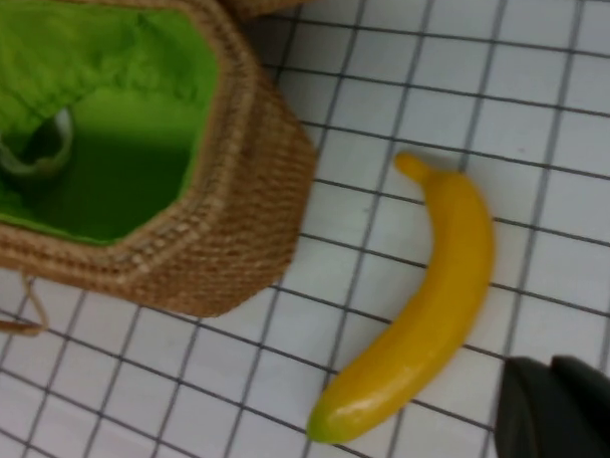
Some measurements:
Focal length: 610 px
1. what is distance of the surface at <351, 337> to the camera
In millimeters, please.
394 mm.
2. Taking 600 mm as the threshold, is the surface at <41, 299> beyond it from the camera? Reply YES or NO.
NO.
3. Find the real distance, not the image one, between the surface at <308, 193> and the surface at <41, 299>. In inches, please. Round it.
9 in.
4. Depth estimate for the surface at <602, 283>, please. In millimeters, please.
350 mm.
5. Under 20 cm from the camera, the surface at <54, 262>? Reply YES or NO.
NO.
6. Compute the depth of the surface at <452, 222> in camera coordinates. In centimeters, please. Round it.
36 cm.
